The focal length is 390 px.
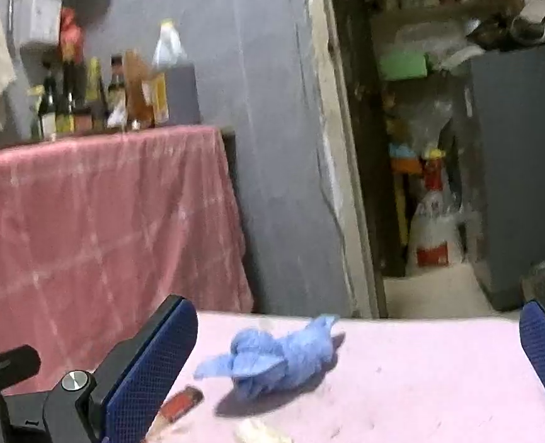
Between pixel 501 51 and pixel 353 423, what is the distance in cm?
110.1

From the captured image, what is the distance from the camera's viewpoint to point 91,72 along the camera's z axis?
2.994 feet

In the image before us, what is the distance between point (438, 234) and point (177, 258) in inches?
52.34

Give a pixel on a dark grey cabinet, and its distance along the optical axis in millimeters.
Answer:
(540, 157), 942 millimeters

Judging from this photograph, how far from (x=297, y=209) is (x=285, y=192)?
0.150 ft

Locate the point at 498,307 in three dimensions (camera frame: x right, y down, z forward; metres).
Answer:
(0.744, 0.309, 1.128)

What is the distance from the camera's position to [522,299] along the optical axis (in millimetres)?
1066

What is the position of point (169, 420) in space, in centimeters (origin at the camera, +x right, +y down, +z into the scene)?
(-9.9, 17.6, 30.6)

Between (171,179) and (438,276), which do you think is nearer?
(171,179)

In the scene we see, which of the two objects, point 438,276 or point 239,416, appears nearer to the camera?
point 239,416

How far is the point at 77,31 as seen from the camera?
0.93 meters

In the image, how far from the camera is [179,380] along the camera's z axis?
14.55 inches

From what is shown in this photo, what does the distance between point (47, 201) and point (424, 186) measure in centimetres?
155.7

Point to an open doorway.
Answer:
(458, 81)

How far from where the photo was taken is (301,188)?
0.85 m

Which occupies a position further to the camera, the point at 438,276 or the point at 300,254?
the point at 438,276

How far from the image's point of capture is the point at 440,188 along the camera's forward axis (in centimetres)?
161.0

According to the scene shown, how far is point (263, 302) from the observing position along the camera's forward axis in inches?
37.71

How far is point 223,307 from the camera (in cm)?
74.1
